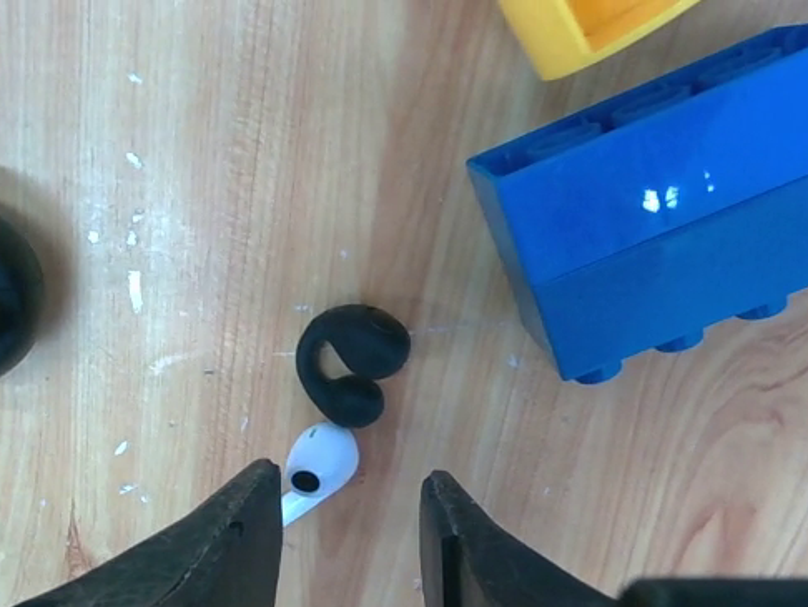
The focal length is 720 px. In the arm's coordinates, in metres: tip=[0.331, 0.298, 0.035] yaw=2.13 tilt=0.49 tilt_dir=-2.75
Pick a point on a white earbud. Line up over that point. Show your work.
White earbud: at (323, 461)
Going straight down, the gripper lands at: (346, 458)
Gap right in the image: about -0.005 m
Gap up in the image: about 0.000 m
Image right, in the arm's axes = (cos(yaw), sin(yaw)) = (cos(2.13), sin(2.13)) = (-0.531, 0.848)
Image up, in the arm's axes = (-sin(yaw), cos(yaw)) = (-0.848, -0.531)
Move = gap right * image right + gap up * image up = -0.005 * (-0.531, 0.848) + 0.000 * (-0.848, -0.531) = (0.003, -0.004) m
Goal = tip + move = (0.331, 0.298) + (0.003, -0.004) = (0.334, 0.294) m
Distance to move = sqrt(0.003^2 + (-0.004)^2) = 0.005 m
Lined up before moving (within 0.02 m)? 0.005 < 0.02, so yes
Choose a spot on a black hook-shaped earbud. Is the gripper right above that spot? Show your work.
Black hook-shaped earbud: at (366, 336)
Going straight down, the gripper lands at: (346, 458)
Gap right in the image: about 0.005 m
Gap up in the image: about 0.029 m
Image right, in the arm's axes = (cos(yaw), sin(yaw)) = (cos(2.13), sin(2.13)) = (-0.531, 0.848)
Image up, in the arm's axes = (-sin(yaw), cos(yaw)) = (-0.848, -0.531)
Move = gap right * image right + gap up * image up = 0.005 * (-0.531, 0.848) + 0.029 * (-0.848, -0.531) = (-0.027, -0.011) m
Goal = tip + move = (0.331, 0.298) + (-0.027, -0.011) = (0.304, 0.287) m
Distance to move = sqrt((-0.027)^2 + (-0.011)^2) = 0.029 m
Lined up (within 0.02 m)? 0.029 >= 0.02, so no
